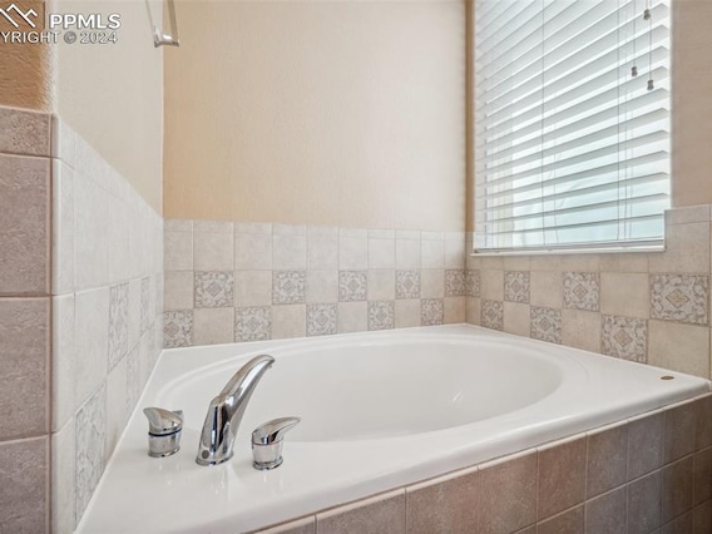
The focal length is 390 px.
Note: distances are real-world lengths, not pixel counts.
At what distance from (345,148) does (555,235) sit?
0.95 m

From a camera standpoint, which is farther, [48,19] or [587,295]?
[587,295]

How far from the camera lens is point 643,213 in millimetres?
1222

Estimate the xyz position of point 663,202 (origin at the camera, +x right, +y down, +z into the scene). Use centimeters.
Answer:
(95, -20, 116)

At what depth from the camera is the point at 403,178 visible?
1842 millimetres

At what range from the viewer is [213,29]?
4.89 feet

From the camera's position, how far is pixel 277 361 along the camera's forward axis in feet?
4.65

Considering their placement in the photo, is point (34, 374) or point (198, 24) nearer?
point (34, 374)

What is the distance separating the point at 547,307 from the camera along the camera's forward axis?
4.96ft

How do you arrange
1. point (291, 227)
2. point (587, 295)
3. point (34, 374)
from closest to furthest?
1. point (34, 374)
2. point (587, 295)
3. point (291, 227)

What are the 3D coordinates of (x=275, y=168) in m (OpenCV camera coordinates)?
(-0.33, -0.40, 1.59)

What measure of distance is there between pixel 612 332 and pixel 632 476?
57cm

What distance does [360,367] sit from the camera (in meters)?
1.56

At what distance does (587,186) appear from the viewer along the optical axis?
4.57 ft

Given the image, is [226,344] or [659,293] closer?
[659,293]

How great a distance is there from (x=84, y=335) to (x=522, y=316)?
1.54 m

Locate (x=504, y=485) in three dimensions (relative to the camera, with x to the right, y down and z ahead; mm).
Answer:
(262, 386, 675)

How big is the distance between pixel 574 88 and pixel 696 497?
1.34 meters

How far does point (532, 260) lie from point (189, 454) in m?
1.41

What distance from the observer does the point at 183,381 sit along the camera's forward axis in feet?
3.68

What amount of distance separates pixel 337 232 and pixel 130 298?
983 mm

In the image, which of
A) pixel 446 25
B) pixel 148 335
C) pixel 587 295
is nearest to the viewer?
pixel 148 335

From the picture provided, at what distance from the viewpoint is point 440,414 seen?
1531 millimetres
